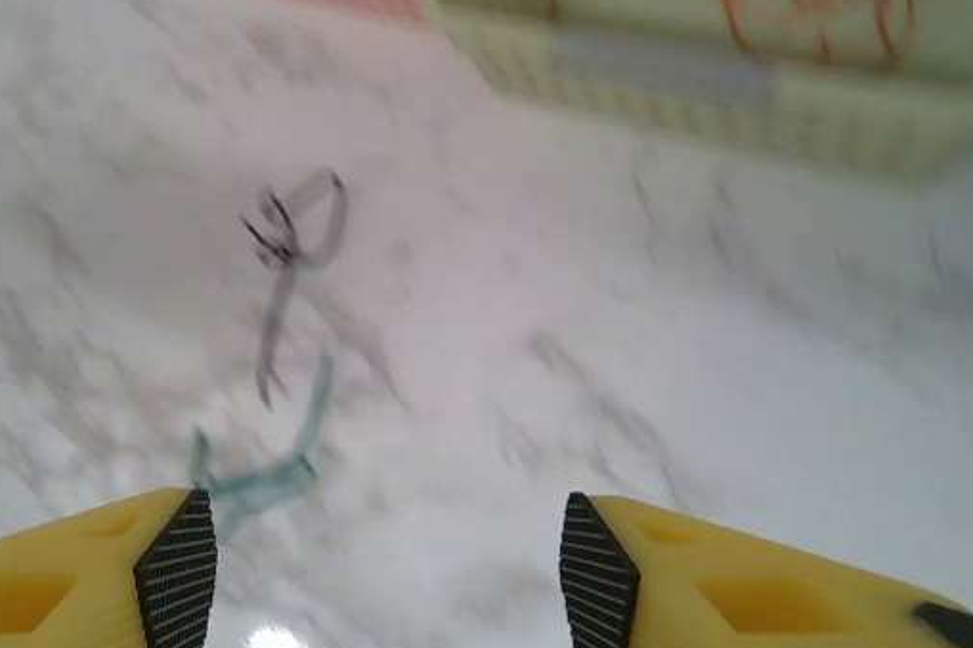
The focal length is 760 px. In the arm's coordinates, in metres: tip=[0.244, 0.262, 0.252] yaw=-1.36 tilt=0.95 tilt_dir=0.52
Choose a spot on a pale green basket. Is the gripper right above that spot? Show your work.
Pale green basket: at (891, 127)
Going straight down, the gripper lands at: (629, 570)
Error right in the image ≈ 0.109 m
Error up in the image ≈ 0.132 m
Image right, in the arm's axes = (cos(yaw), sin(yaw)) = (cos(-1.36), sin(-1.36)) = (0.209, -0.978)
Image up, in the arm's axes = (-sin(yaw), cos(yaw)) = (0.978, 0.209)
Move = error right · image right + error up · image up = 0.109 · (0.209, -0.978) + 0.132 · (0.978, 0.209) = (0.152, -0.079) m
Goal = tip + move = (0.244, 0.262) + (0.152, -0.079) = (0.396, 0.183) m
Length of the move = √(0.152² + (-0.079)²) = 0.171 m
Lined up (within 0.02 m)? 0.171 ≥ 0.02, so no
